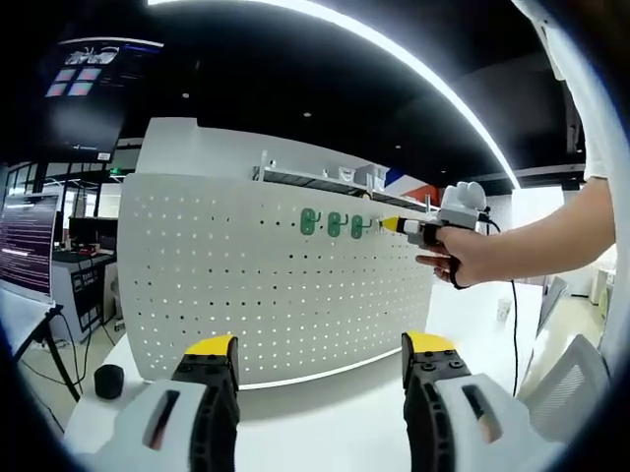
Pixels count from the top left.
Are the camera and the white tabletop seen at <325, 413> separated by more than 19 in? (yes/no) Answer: No
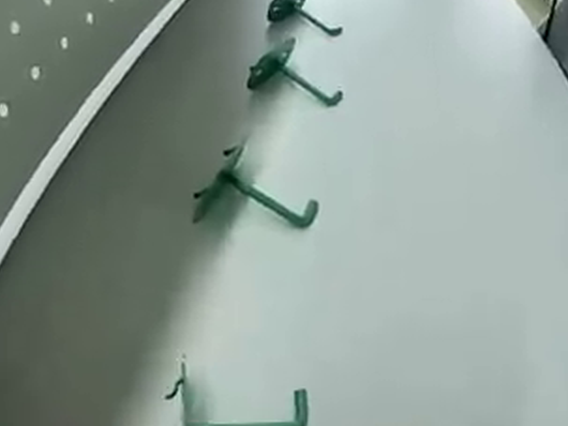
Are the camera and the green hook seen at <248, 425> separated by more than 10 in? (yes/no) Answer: No
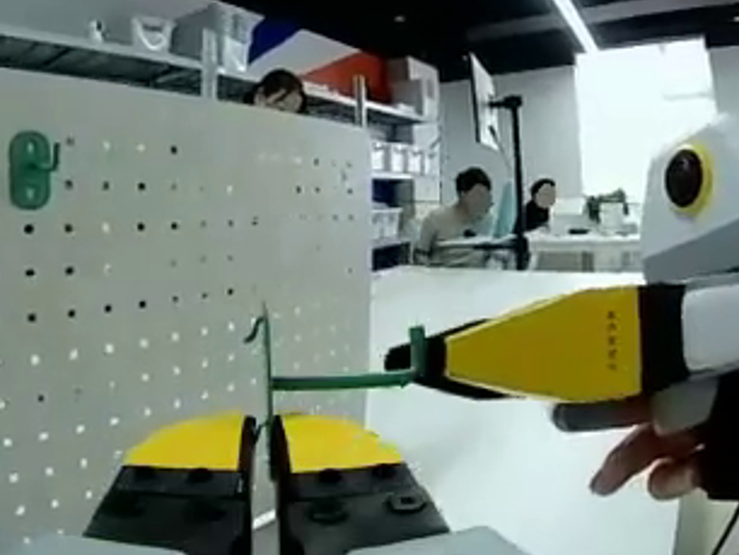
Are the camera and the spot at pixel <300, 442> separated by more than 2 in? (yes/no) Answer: Yes
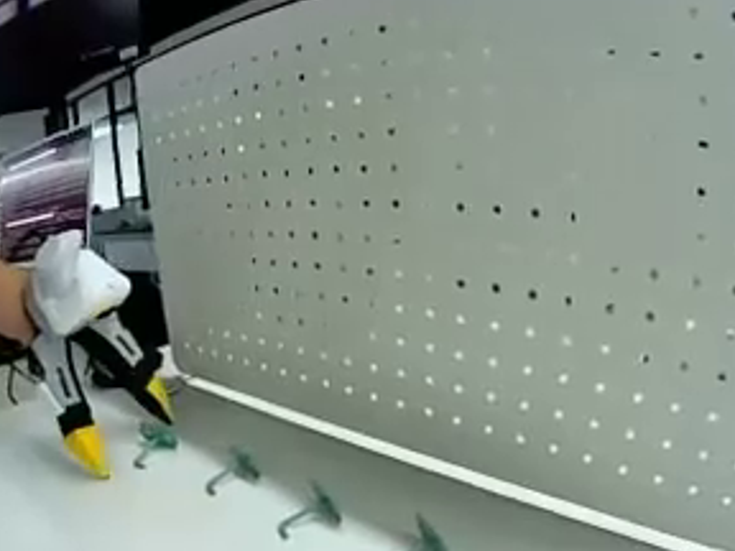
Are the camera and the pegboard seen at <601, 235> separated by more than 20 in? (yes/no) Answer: No
